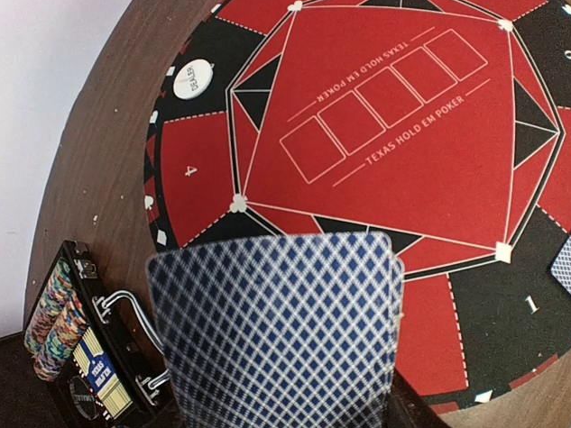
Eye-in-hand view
What's the depth of the blue-backed card near (278, 330) in this frame?
approximately 68 millimetres
What's the distance from my viewpoint to the point at (64, 26)?
approximately 314 millimetres
Which one's nearer, the point at (126, 239) or the point at (524, 166)?
the point at (524, 166)
At what distance from the camera does the point at (219, 327) appear?
approximately 66 millimetres
please estimate depth for the point at (519, 218)
approximately 171 millimetres
What's the spatial distance between the blue-backed card near (278, 330) and the point at (524, 166)?
approximately 215 millimetres
I'm wondering how far the point at (219, 327) is from the point at (64, 26).
approximately 509 millimetres
Next, the distance between the point at (426, 340) and the point at (126, 239).
approximately 294 millimetres
